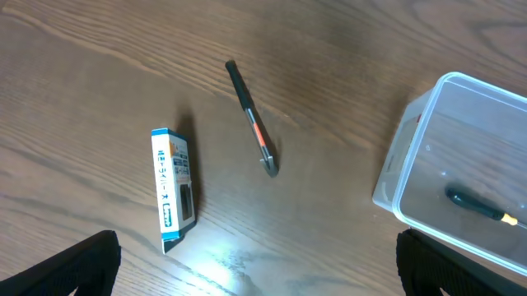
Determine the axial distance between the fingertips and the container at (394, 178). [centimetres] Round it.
Still 20 cm.
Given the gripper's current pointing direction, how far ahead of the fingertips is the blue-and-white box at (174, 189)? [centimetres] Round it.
Approximately 19 cm.
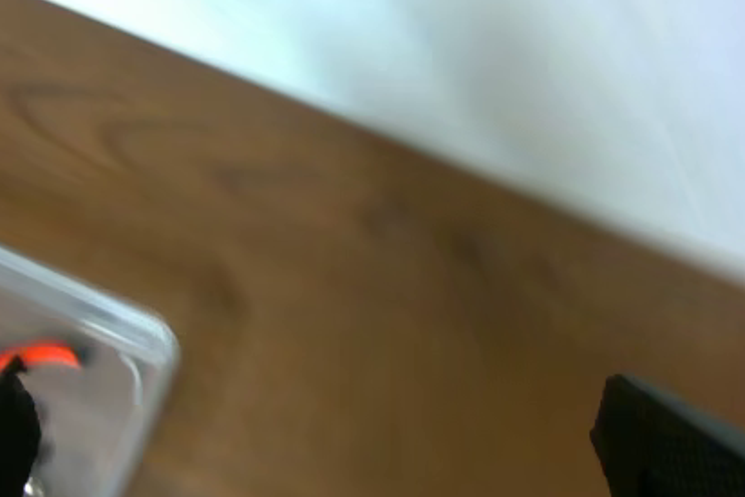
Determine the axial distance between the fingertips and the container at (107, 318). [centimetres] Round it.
Still 31 cm.
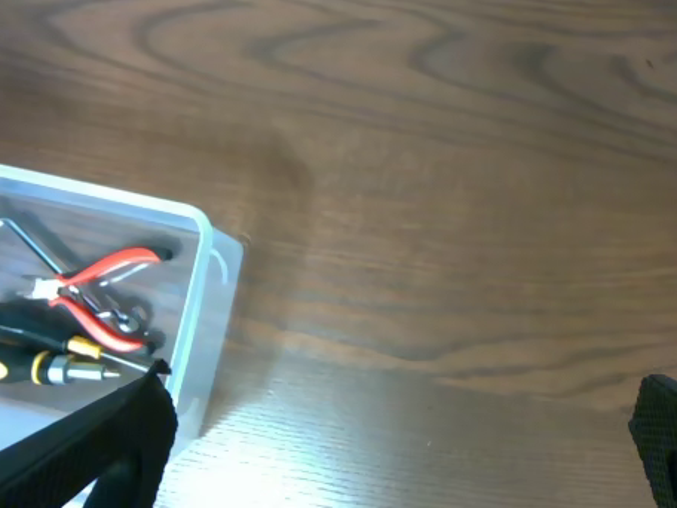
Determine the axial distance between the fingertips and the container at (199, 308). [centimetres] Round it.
Still 18 cm.
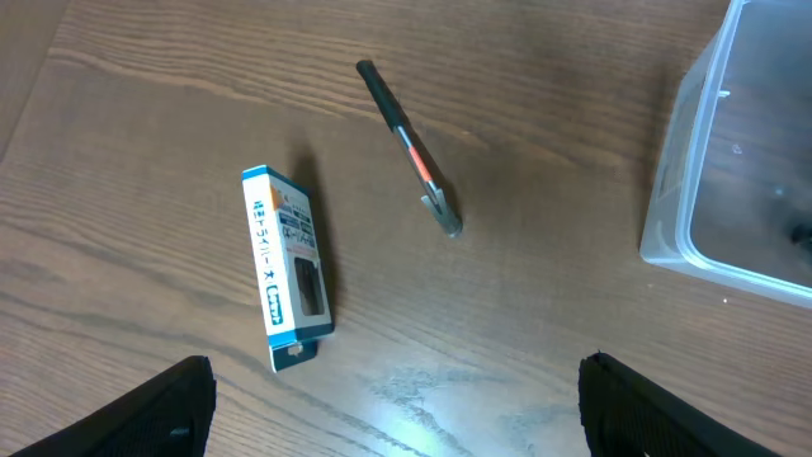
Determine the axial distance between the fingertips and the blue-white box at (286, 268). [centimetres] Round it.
Still 18 cm.
